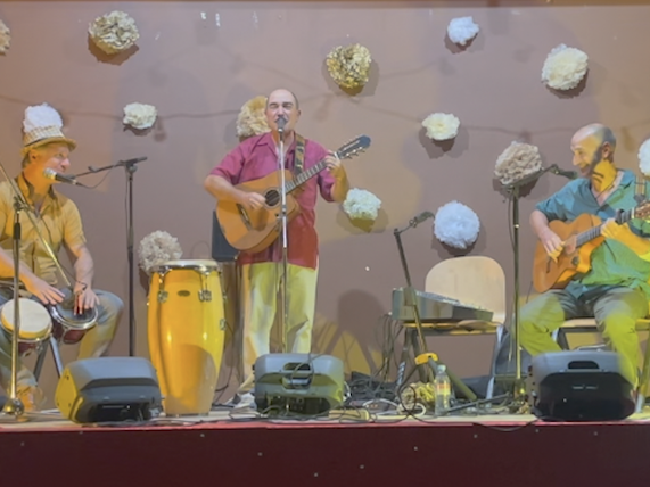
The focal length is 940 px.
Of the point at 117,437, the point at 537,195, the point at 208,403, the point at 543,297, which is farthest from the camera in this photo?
the point at 537,195

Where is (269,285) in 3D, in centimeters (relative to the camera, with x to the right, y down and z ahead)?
(-29, 21, 480)

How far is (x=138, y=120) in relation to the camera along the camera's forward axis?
17.8ft

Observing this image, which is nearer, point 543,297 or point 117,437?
point 117,437

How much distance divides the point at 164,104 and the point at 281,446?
9.98ft

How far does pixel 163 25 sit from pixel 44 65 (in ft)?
2.40

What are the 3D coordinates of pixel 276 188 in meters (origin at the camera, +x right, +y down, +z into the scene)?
(-0.25, -0.28, 4.76)

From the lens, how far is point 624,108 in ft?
18.4

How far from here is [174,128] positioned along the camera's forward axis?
217 inches

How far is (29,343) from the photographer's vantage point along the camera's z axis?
4.11 metres

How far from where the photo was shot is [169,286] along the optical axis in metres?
3.90

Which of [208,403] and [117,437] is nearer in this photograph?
[117,437]

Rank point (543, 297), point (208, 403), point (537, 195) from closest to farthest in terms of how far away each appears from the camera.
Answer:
point (208, 403) → point (543, 297) → point (537, 195)

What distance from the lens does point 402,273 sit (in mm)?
5507

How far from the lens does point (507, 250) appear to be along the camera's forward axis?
5536mm

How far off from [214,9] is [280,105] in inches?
44.0

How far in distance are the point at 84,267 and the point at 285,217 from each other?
1.20m

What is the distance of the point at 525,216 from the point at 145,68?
7.91 feet

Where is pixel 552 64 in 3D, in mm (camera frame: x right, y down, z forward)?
(1331, -1049, 5553)

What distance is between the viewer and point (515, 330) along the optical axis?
157 inches

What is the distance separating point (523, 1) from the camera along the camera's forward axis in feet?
18.5

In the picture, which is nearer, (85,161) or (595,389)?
(595,389)

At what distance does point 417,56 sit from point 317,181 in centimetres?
120
